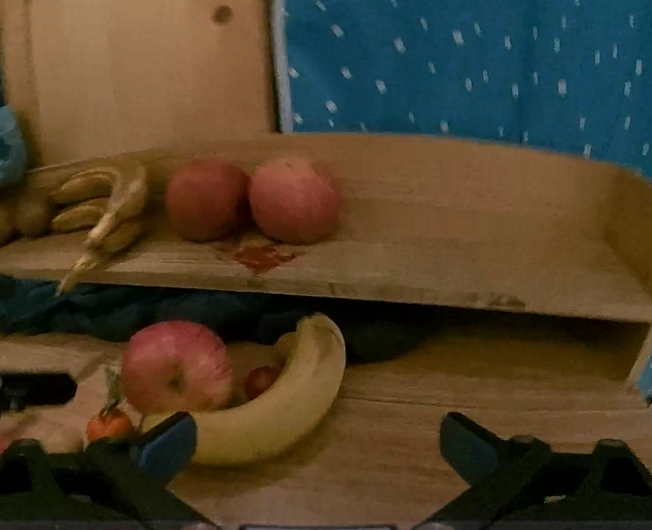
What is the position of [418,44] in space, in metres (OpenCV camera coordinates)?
(0.072, -0.176, 0.279)

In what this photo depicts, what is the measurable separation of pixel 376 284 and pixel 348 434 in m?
0.091

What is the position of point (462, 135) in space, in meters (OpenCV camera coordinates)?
(0.113, -0.111, 0.312)

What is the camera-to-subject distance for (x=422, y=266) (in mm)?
255

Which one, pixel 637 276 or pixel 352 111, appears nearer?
pixel 637 276

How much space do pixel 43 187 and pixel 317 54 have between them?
1.008 ft

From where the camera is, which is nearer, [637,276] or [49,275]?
[637,276]

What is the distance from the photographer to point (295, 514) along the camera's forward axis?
0.170 m

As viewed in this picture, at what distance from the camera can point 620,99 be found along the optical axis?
0.243 metres

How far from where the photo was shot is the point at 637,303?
0.209 meters

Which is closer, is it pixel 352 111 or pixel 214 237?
pixel 214 237

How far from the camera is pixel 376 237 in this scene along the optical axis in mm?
289

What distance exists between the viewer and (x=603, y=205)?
11.05 inches

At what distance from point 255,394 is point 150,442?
0.144 metres

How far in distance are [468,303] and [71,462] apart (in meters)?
0.219

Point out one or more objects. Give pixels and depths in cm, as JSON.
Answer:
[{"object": "apple", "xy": [175, 366], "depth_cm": 19.8}, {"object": "blue dotted curtain", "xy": [531, 40], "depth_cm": 25.0}, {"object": "banana", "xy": [281, 410], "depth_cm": 19.8}]

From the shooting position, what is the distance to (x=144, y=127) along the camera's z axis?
0.351 m

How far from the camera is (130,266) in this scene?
0.275m
